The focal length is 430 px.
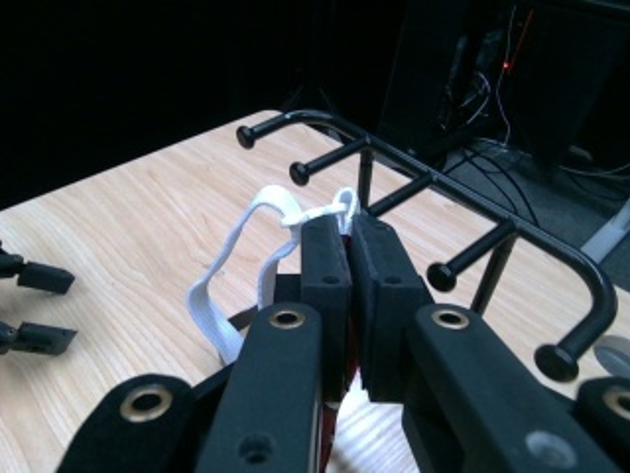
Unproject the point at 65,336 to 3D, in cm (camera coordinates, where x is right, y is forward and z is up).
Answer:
(-19.2, 32.5, -7.7)

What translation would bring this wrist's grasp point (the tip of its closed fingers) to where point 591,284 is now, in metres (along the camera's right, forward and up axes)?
(0.097, 0.049, -0.012)

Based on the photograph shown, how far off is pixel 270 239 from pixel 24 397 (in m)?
0.25

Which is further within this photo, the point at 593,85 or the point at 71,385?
the point at 593,85

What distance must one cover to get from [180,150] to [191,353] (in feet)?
1.04

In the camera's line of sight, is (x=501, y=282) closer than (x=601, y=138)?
Yes

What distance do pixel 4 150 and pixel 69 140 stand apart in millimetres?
158

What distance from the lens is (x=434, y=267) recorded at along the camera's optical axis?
16.5cm

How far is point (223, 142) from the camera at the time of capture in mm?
592

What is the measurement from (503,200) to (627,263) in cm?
43.4

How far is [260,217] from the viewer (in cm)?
47.5

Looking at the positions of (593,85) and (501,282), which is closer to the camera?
(501,282)

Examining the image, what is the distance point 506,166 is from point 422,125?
463mm

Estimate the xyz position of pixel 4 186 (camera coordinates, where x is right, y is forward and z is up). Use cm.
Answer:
(-80.4, 108.8, 13.0)

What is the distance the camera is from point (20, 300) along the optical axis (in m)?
0.38

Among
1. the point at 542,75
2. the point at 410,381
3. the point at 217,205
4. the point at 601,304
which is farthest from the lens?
the point at 542,75

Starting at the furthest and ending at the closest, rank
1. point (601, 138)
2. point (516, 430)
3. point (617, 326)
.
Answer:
point (601, 138), point (617, 326), point (516, 430)

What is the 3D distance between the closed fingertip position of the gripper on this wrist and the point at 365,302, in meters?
0.03

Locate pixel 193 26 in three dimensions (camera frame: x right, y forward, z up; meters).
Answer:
(-0.372, 1.301, 0.644)

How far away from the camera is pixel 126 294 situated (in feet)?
1.27

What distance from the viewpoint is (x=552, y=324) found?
38.3 centimetres

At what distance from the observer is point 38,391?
315mm

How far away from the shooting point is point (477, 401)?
0.175 ft

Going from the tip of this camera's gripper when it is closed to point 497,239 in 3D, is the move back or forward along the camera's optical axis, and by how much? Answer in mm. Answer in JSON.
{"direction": "forward", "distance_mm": 67}

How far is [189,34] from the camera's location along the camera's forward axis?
1.30 m

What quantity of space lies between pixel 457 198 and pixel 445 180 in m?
0.01

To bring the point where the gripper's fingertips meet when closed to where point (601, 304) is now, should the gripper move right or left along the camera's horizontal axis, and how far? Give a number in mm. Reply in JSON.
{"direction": "right", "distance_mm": 95}
